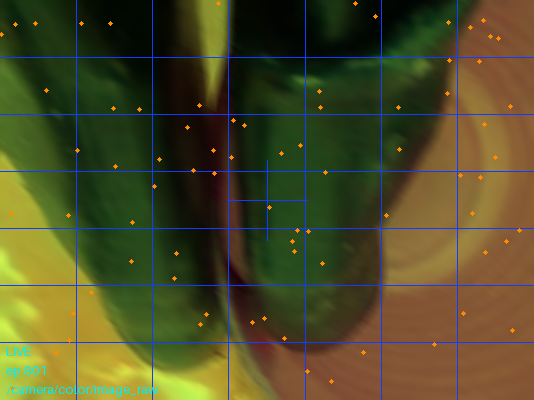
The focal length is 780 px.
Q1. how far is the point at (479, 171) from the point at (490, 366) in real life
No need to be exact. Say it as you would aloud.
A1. Four centimetres

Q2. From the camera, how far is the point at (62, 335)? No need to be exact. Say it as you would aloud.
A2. Sixteen centimetres

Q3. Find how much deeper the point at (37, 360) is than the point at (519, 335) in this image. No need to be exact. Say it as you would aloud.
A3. Three centimetres

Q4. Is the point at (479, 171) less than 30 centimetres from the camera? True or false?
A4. True

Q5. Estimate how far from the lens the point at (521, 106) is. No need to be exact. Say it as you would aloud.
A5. Fourteen centimetres

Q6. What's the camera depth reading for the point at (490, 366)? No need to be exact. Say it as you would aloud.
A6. Thirteen centimetres

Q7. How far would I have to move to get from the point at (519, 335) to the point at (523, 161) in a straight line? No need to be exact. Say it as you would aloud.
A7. Three centimetres

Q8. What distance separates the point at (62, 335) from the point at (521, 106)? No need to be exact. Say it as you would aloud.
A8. Ten centimetres

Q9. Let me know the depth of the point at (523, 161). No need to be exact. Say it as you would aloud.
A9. Fourteen centimetres

